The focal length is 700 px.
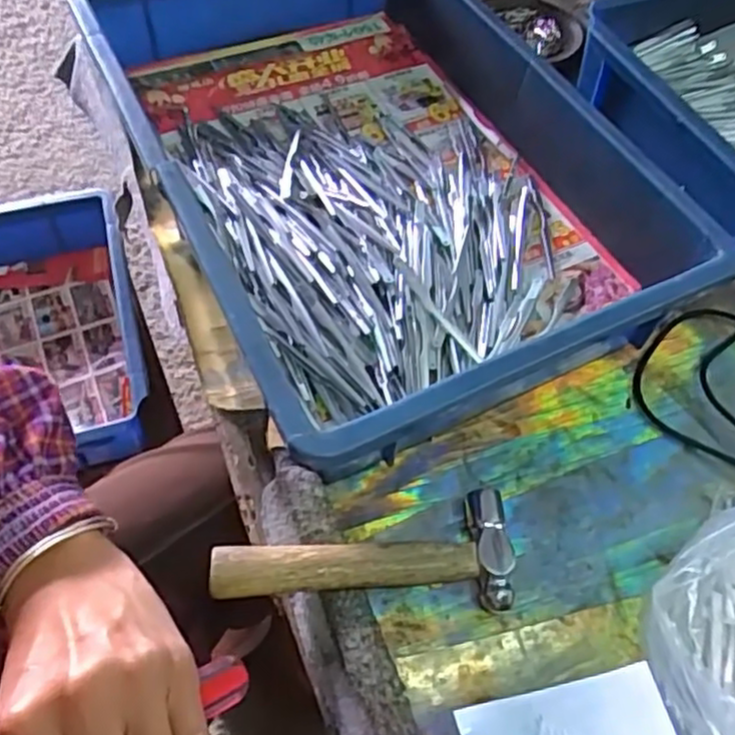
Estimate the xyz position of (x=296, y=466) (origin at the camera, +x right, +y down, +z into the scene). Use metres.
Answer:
(-0.039, 0.054, 0.392)

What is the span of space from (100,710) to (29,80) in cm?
141.9

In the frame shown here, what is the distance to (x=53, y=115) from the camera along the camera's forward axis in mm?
1306

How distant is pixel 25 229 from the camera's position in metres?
0.708

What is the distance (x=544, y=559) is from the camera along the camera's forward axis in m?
0.382

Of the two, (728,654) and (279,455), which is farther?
(279,455)

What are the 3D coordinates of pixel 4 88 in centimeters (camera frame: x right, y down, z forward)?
(-70.3, -54.1, 134.2)

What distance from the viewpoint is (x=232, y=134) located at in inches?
21.06

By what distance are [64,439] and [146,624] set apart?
0.374 feet

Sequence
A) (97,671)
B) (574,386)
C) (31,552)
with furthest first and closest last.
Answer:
1. (574,386)
2. (31,552)
3. (97,671)

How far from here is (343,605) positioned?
0.359 meters

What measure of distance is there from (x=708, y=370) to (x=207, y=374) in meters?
0.318

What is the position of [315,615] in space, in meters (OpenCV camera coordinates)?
(-0.026, 0.127, 0.368)

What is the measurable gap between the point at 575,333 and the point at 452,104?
291mm

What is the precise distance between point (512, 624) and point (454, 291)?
20.6 cm

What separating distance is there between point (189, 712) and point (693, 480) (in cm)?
29.9

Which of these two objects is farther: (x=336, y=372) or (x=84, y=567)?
(x=336, y=372)

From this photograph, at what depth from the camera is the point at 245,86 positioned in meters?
0.578

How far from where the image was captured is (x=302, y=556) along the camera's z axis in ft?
1.178

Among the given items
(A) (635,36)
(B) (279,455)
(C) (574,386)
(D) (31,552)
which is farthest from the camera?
(A) (635,36)

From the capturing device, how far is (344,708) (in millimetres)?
344

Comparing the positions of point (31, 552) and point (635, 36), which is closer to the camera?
point (31, 552)

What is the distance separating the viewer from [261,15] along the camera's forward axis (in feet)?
1.968
